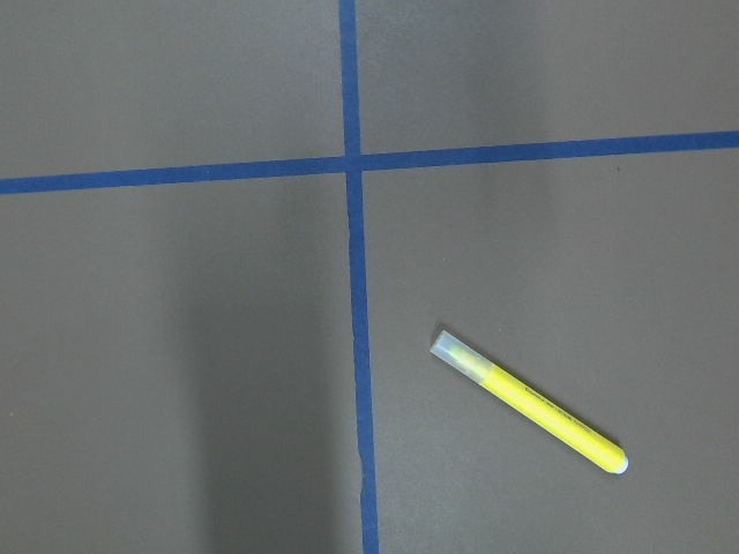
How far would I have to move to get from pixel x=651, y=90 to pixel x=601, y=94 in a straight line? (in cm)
3.0 centimetres
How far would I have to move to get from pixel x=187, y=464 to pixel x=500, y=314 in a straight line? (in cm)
22.2 centimetres
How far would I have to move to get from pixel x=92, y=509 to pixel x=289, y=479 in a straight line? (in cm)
13.3 centimetres
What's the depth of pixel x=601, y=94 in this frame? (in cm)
32.1 centimetres
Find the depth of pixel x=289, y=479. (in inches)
13.4 inches
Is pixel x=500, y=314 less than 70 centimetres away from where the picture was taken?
Yes
